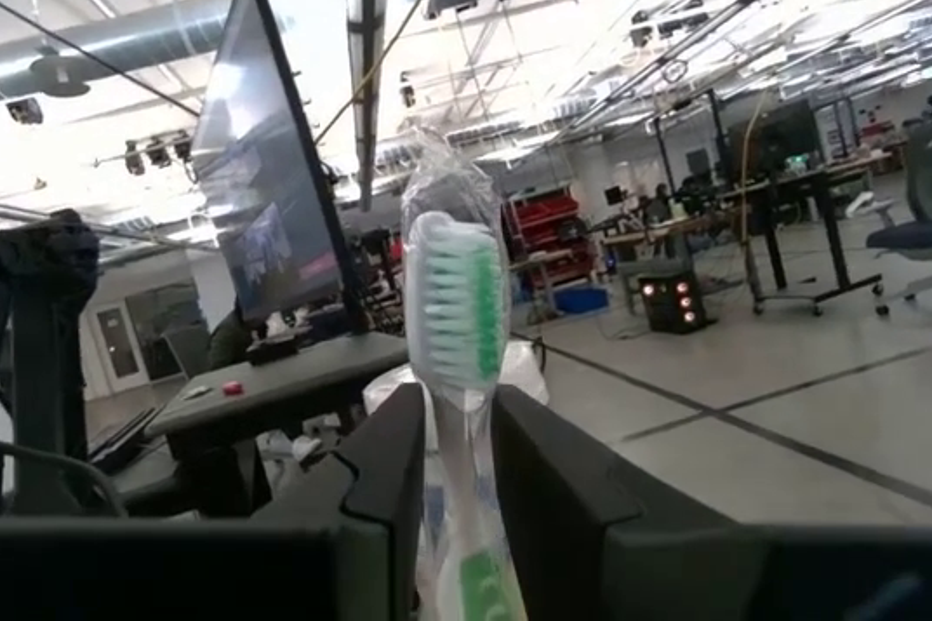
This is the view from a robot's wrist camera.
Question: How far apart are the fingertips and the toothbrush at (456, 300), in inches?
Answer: 1.0

